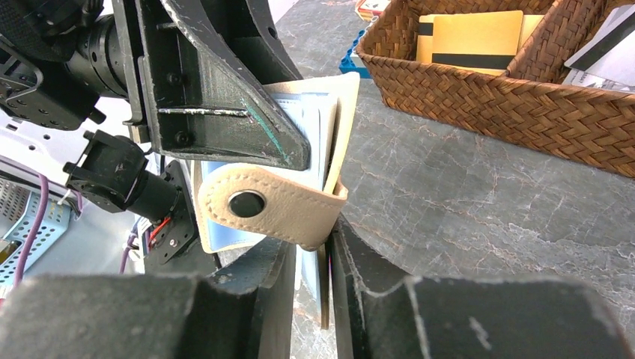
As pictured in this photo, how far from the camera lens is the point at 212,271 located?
0.388m

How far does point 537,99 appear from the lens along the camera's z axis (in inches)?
8.18

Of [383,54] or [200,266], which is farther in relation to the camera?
[200,266]

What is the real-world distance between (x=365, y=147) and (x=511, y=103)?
0.514 ft

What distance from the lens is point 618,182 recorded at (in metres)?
0.218

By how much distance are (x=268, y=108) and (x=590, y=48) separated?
0.919ft

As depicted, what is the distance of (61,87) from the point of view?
223 mm

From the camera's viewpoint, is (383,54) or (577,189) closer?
(577,189)

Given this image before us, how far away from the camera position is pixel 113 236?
1.871ft

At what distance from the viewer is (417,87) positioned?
0.292 m

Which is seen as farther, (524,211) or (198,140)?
(524,211)

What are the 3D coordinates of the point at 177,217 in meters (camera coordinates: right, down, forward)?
(-0.202, 0.054, 0.470)

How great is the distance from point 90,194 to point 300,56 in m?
0.358

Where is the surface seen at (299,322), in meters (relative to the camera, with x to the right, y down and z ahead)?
(-0.015, 0.130, 0.295)

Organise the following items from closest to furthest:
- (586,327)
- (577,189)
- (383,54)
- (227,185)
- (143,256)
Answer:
(586,327) < (227,185) < (577,189) < (383,54) < (143,256)

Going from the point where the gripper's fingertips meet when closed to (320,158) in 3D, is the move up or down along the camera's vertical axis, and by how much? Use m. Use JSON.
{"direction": "up", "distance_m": 0.025}

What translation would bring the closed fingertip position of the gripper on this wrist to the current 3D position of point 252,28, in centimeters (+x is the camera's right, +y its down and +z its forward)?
(-3.2, -9.9, 2.4)

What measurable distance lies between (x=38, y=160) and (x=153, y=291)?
1.460 ft

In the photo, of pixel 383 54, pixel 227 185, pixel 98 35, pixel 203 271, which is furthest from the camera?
pixel 203 271

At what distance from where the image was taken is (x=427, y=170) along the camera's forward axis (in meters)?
0.301

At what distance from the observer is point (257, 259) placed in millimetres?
90

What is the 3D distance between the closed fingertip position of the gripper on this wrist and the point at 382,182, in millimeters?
186

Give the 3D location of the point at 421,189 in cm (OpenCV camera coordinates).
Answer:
(9.7, 0.8, 29.5)

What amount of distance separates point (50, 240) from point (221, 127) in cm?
75.3

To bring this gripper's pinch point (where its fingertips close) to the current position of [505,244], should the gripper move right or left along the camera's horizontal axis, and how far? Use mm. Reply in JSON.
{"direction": "right", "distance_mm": 141}

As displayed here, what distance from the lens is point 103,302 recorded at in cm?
3.3

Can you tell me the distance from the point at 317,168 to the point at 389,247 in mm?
185
